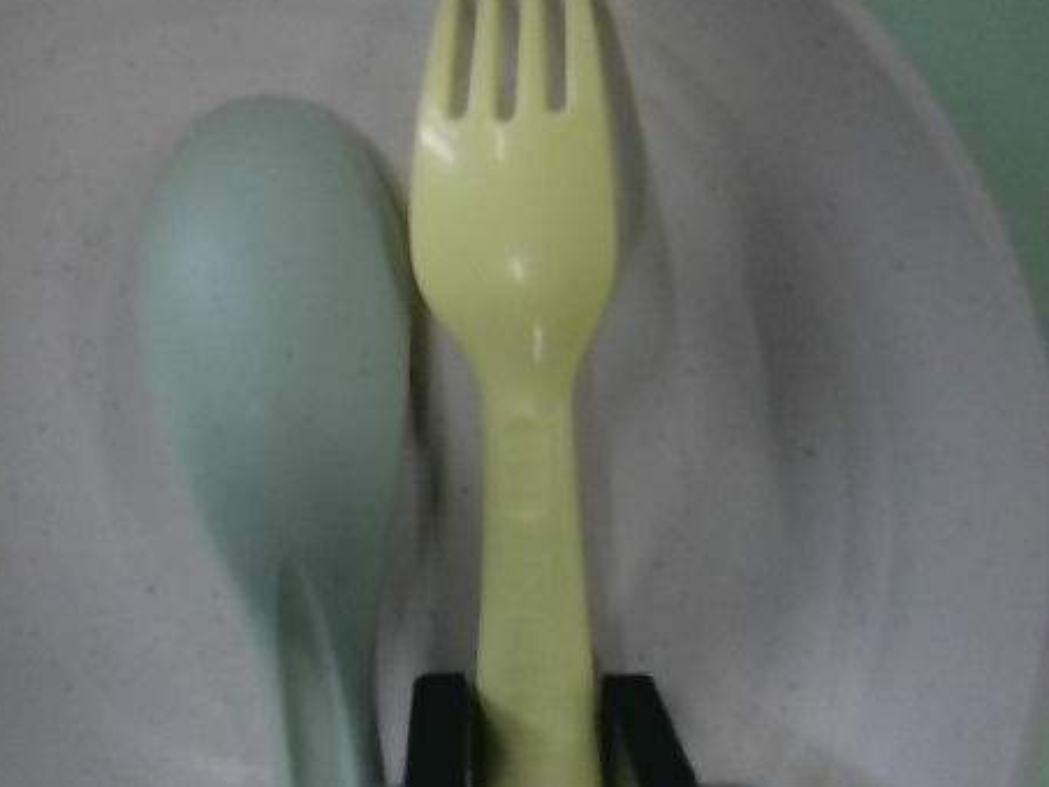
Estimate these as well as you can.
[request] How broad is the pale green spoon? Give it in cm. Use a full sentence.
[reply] The width of the pale green spoon is 3.0 centimeters.
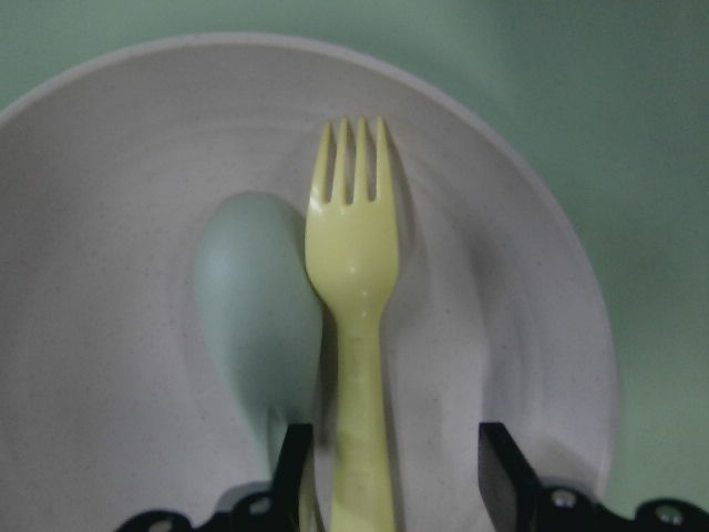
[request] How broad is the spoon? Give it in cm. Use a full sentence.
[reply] The width of the spoon is 3.3 centimeters.
